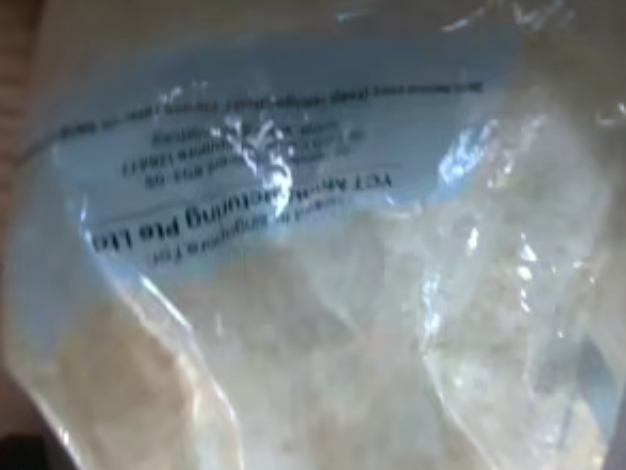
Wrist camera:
Seen from the camera, the spot at (293, 325) lies at a depth of 0.116 m.
Seen from the camera, the spot at (374, 321) lies at a depth of 0.126 m.
Seen from the camera, the spot at (24, 274) lies at a depth of 0.095 m.
Seen from the camera, the spot at (306, 212) lies at a depth of 0.109 m.
Seen from the camera, the spot at (441, 174) lies at a depth of 0.112 m.
Seen from the camera, the spot at (520, 306) lies at a depth of 0.131 m.
